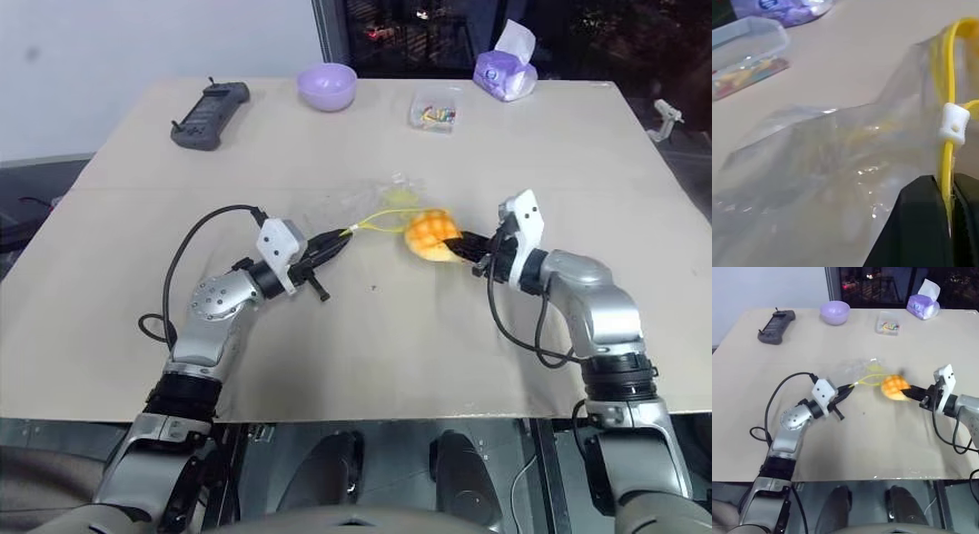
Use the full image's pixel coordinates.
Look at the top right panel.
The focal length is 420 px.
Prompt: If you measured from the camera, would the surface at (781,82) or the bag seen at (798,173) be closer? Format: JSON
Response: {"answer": "bag seen at (798,173)"}

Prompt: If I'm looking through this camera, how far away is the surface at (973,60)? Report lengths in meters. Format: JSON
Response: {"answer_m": 0.15}

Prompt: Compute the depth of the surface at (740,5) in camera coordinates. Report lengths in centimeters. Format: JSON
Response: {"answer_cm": 61}

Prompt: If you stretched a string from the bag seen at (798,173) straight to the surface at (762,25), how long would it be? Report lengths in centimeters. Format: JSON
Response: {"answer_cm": 28}

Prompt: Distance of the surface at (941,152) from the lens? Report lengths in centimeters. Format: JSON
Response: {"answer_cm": 9}

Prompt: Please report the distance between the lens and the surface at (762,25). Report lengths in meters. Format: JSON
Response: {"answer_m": 0.47}

